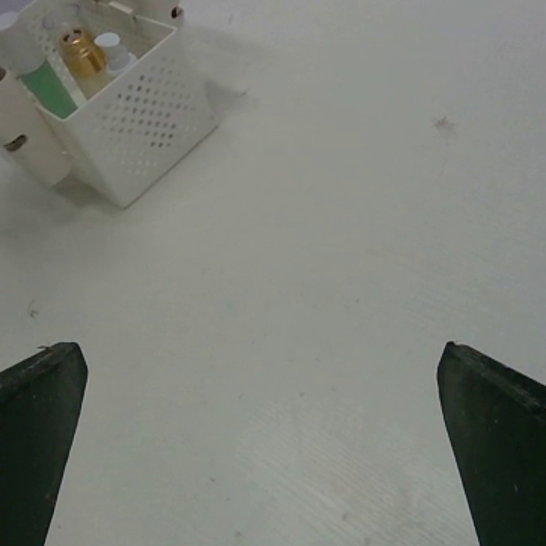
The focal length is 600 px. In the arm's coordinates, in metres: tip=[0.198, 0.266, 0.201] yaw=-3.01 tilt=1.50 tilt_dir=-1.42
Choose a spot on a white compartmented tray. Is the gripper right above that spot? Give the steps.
White compartmented tray: pixel (122, 136)
Spot straight below the gripper: (366, 541)
Gap right in the picture ≈ -0.153 m
Gap up in the picture ≈ 0.294 m
Picture right, in the arm's axes = (cos(yaw), sin(yaw)) = (cos(-3.01), sin(-3.01)) = (-0.991, -0.131)
Picture up, in the arm's axes = (-sin(yaw), cos(yaw)) = (0.131, -0.991)
Move = gap right · picture right + gap up · picture up = -0.153 · (-0.991, -0.131) + 0.294 · (0.131, -0.991) = (0.190, -0.271) m
Goal = tip + move = (0.198, 0.266) + (0.190, -0.271) = (0.388, -0.005) m
Distance to move = √(0.190² + (-0.271)²) = 0.331 m
Lined up (within 0.02 m)? 0.331 ≥ 0.02, so no
